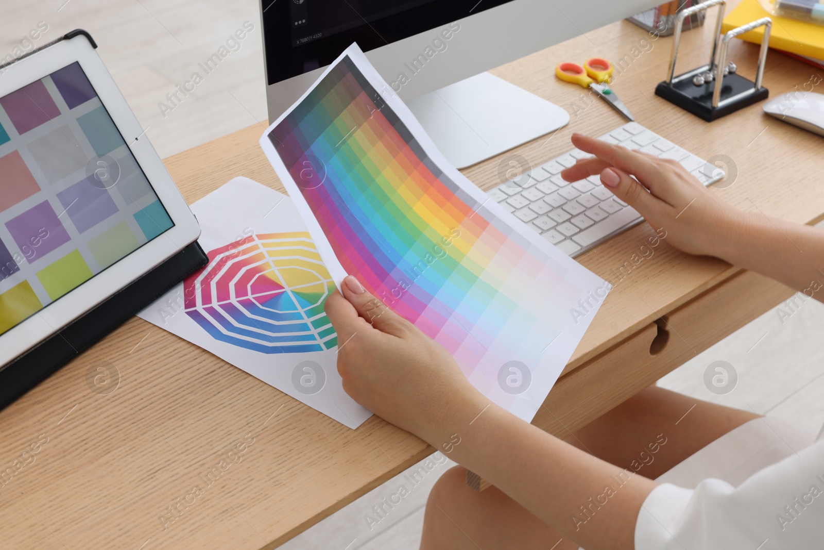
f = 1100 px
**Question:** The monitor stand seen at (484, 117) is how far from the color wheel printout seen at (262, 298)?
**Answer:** approximately 31.5 centimeters

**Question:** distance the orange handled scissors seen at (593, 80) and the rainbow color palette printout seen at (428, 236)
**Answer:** approximately 33.5 centimeters

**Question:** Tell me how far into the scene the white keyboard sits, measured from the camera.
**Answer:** approximately 96.3 centimeters

